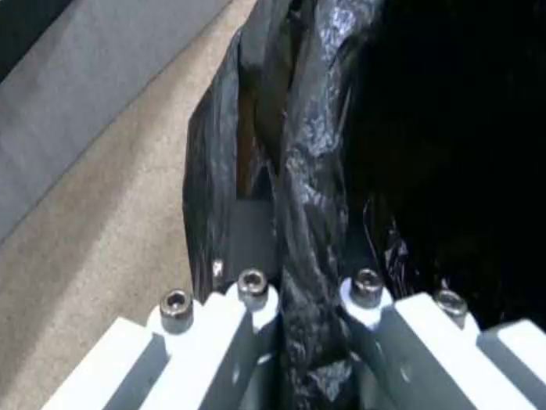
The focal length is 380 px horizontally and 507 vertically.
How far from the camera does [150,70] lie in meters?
0.615

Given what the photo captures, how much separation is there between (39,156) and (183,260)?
0.737ft

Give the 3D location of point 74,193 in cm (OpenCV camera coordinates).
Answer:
(-28.9, -1.2, 53.9)

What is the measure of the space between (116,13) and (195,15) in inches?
6.60

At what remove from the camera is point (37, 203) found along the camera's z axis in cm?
52.8

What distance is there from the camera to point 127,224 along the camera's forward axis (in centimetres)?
51.8

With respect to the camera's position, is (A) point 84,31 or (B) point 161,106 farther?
(B) point 161,106

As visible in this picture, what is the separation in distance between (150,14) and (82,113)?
0.493ft

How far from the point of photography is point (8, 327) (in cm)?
45.6

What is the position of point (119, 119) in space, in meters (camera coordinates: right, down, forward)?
(-0.247, -0.103, 0.596)

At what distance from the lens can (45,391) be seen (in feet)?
1.398

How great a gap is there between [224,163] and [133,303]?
0.386 meters

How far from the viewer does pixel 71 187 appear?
54.3 cm

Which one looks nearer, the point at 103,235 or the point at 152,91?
the point at 103,235

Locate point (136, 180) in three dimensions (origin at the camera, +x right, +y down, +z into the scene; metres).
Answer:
(-0.201, -0.027, 0.550)

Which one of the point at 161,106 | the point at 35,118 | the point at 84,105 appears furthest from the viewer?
the point at 161,106

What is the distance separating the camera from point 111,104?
57.2 centimetres

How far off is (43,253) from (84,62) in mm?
203

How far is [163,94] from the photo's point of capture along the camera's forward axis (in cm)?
62.1

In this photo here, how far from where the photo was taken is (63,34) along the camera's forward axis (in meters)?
0.454

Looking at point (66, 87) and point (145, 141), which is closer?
point (66, 87)

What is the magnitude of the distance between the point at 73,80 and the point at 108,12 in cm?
8.4

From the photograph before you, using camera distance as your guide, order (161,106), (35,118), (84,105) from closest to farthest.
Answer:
1. (35,118)
2. (84,105)
3. (161,106)
